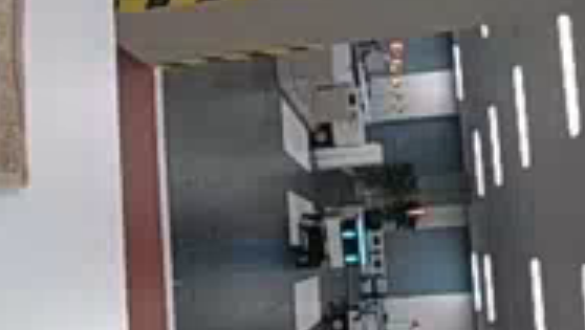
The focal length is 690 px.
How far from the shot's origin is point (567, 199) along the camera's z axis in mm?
6762

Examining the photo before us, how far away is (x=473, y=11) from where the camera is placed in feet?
8.933

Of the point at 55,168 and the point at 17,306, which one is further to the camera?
the point at 55,168

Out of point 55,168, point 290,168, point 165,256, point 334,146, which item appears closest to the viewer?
point 55,168

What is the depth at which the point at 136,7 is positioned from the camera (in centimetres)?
238.1

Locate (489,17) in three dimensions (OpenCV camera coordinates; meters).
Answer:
(0.773, -0.581, 2.792)

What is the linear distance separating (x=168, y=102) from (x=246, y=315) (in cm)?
181.9

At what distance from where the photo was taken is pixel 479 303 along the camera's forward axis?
9.120m

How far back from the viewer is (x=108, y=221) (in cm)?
58.3

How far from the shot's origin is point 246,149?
5114 mm

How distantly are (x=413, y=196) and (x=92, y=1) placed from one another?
8837mm

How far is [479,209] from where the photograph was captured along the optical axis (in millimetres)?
9112

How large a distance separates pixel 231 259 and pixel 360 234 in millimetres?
3087

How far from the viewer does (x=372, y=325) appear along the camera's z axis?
30.038 feet

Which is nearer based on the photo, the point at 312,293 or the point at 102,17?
the point at 102,17

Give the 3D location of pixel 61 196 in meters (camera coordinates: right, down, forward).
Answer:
(-0.175, 0.024, 0.507)

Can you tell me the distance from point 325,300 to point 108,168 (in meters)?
8.433

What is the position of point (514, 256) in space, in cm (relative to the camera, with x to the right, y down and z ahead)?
(284.8, 118.9, 891.4)

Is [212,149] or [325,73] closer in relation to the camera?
[212,149]

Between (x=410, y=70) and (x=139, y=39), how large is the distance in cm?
704.5

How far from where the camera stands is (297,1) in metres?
2.467

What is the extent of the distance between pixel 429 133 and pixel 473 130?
0.561 metres

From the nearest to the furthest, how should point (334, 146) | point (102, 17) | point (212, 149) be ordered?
point (102, 17)
point (212, 149)
point (334, 146)
